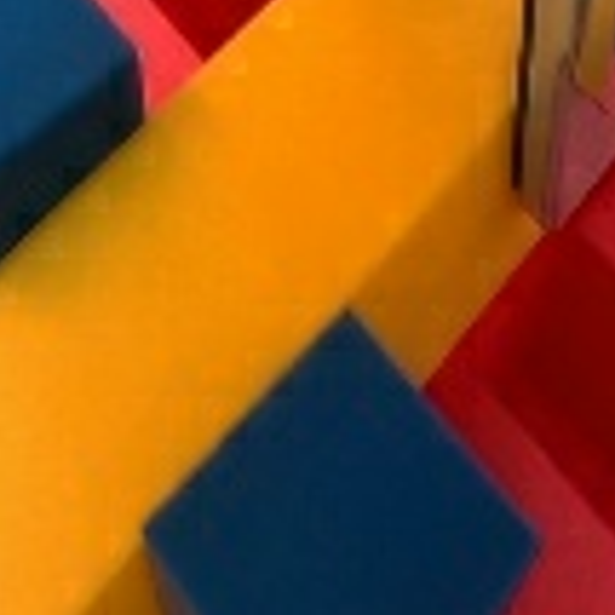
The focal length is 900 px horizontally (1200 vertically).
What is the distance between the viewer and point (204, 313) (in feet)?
0.374

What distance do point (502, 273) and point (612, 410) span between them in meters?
0.063

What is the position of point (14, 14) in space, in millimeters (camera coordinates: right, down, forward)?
(-39, -30, 124)

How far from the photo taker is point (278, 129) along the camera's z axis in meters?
0.124

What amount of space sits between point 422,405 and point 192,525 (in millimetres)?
28

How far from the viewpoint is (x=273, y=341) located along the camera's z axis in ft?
0.366

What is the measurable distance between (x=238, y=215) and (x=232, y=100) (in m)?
0.015

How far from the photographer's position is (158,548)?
0.102 meters

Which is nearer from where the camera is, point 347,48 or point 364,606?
point 364,606

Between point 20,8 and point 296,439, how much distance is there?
0.059m

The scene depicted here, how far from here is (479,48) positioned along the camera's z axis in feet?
0.418

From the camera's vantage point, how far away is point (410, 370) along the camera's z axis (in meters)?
0.138

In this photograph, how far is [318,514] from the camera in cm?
10.2

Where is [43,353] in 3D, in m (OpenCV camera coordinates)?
(-0.032, 0.004, 0.113)

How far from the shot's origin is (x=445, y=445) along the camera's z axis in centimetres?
10.4

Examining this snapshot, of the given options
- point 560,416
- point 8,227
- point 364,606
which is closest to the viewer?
point 364,606

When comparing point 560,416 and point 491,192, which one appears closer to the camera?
point 491,192

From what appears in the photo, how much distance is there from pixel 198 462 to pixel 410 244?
1.39 inches

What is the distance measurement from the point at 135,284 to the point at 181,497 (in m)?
0.023

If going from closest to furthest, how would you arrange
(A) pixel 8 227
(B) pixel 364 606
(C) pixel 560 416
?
1. (B) pixel 364 606
2. (A) pixel 8 227
3. (C) pixel 560 416

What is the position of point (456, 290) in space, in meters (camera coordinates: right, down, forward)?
(0.023, -0.002, 0.137)

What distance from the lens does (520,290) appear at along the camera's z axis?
184 mm

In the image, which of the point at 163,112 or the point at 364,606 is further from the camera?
the point at 163,112
